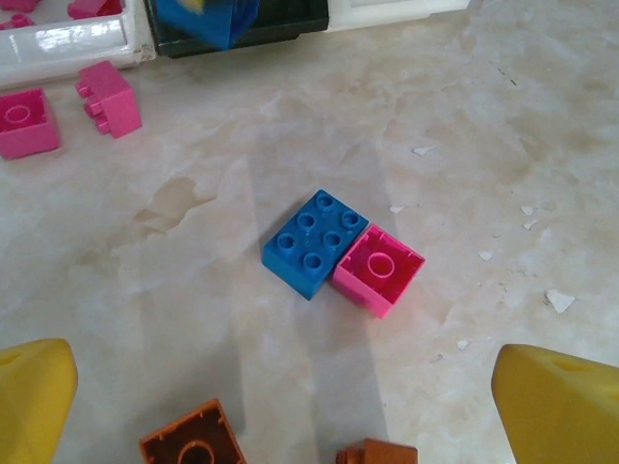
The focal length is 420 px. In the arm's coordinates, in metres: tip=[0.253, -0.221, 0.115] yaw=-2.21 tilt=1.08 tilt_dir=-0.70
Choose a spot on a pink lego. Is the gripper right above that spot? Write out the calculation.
Pink lego: at (378, 266)
Spot straight below the gripper: (258, 431)
Offset right in the image ≈ 0.054 m
Offset up in the image ≈ 0.069 m
Image right, in the arm's axes = (cos(yaw), sin(yaw)) = (cos(-2.21), sin(-2.21)) = (-0.597, -0.803)
Image up, in the arm's axes = (-sin(yaw), cos(yaw)) = (0.803, -0.597)
Move = offset right × image right + offset up × image up = 0.054 × (-0.597, -0.803) + 0.069 × (0.803, -0.597) = (0.023, -0.085) m
Goal = tip + move = (0.253, -0.221) + (0.023, -0.085) = (0.276, -0.306) m
Length of the move = √(0.023² + (-0.085)²) = 0.088 m
Lined up (within 0.02 m)? 0.088 ≥ 0.02, so no
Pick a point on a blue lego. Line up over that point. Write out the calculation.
Blue lego: at (303, 254)
Spot straight below the gripper: (258, 431)
Offset right in the image ≈ 0.017 m
Offset up in the image ≈ 0.074 m
Image right, in the arm's axes = (cos(yaw), sin(yaw)) = (cos(-2.21), sin(-2.21)) = (-0.597, -0.803)
Image up, in the arm's axes = (-sin(yaw), cos(yaw)) = (0.803, -0.597)
Move = offset right × image right + offset up × image up = 0.017 × (-0.597, -0.803) + 0.074 × (0.803, -0.597) = (0.049, -0.058) m
Goal = tip + move = (0.253, -0.221) + (0.049, -0.058) = (0.302, -0.279) m
Length of the move = √(0.049² + (-0.058)²) = 0.076 m
Lined up to begin with (within 0.02 m)? 0.076 ≥ 0.02, so no
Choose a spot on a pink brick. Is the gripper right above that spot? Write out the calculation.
Pink brick: at (20, 119)
Spot straight below the gripper: (258, 431)
Offset right in the image ≈ -0.144 m
Offset up in the image ≈ 0.156 m
Image right, in the arm's axes = (cos(yaw), sin(yaw)) = (cos(-2.21), sin(-2.21)) = (-0.597, -0.803)
Image up, in the arm's axes = (-sin(yaw), cos(yaw)) = (0.803, -0.597)
Move = offset right × image right + offset up × image up = -0.144 × (-0.597, -0.803) + 0.156 × (0.803, -0.597) = (0.211, 0.023) m
Goal = tip + move = (0.253, -0.221) + (0.211, 0.023) = (0.464, -0.198) m
Length of the move = √(0.211² + 0.023²) = 0.212 m
Lined up (within 0.02 m)? 0.212 ≥ 0.02, so no
